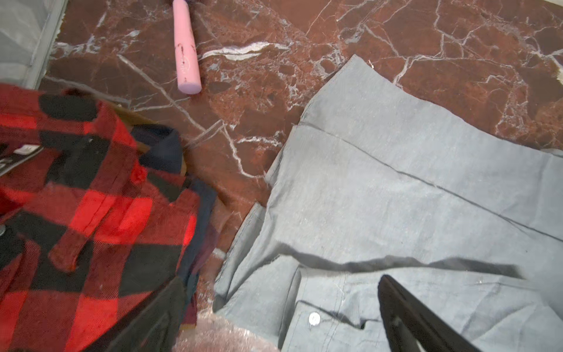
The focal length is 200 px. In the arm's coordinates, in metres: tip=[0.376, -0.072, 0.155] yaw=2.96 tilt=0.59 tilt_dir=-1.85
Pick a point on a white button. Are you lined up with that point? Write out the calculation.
White button: at (313, 317)
Where the gripper would land: (271, 239)
Offset right in the picture ~ 0.047 m
Offset up in the picture ~ -0.080 m
Picture right, in the arm's axes = (cos(yaw), sin(yaw)) = (cos(2.96), sin(2.96)) = (-0.984, 0.181)
Picture up, in the arm's axes = (-sin(yaw), cos(yaw)) = (-0.181, -0.984)
Move = offset right * picture right + offset up * picture up = 0.047 * (-0.984, 0.181) + (-0.080) * (-0.181, -0.984) = (-0.032, 0.087) m
New position = tip + move = (0.376, -0.072) + (-0.032, 0.087) = (0.344, 0.015) m
Length of the move = sqrt((-0.032)**2 + 0.087**2) = 0.093 m
Lined up (within 0.02 m)? 0.093 >= 0.02, so no
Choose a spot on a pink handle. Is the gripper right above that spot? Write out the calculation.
Pink handle: at (184, 43)
Where the gripper would land: (271, 239)
Offset right in the picture ~ -0.100 m
Offset up in the picture ~ 0.207 m
Picture right, in the arm's axes = (cos(yaw), sin(yaw)) = (cos(2.96), sin(2.96)) = (-0.984, 0.181)
Picture up, in the arm's axes = (-sin(yaw), cos(yaw)) = (-0.181, -0.984)
Move = offset right * picture right + offset up * picture up = -0.100 * (-0.984, 0.181) + 0.207 * (-0.181, -0.984) = (0.061, -0.222) m
New position = tip + move = (0.376, -0.072) + (0.061, -0.222) = (0.437, -0.294) m
Length of the move = sqrt(0.061**2 + (-0.222)**2) = 0.230 m
Lined up (within 0.02 m)? 0.230 >= 0.02, so no
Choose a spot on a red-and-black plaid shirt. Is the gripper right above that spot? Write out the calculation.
Red-and-black plaid shirt: at (98, 221)
Where the gripper would land: (271, 239)
Offset right in the picture ~ -0.140 m
Offset up in the picture ~ 0.024 m
Picture right, in the arm's axes = (cos(yaw), sin(yaw)) = (cos(2.96), sin(2.96)) = (-0.984, 0.181)
Picture up, in the arm's axes = (-sin(yaw), cos(yaw)) = (-0.181, -0.984)
Move = offset right * picture right + offset up * picture up = -0.140 * (-0.984, 0.181) + 0.024 * (-0.181, -0.984) = (0.133, -0.049) m
New position = tip + move = (0.376, -0.072) + (0.133, -0.049) = (0.509, -0.121) m
Length of the move = sqrt(0.133**2 + (-0.049)**2) = 0.142 m
Lined up (within 0.02 m)? 0.142 >= 0.02, so no
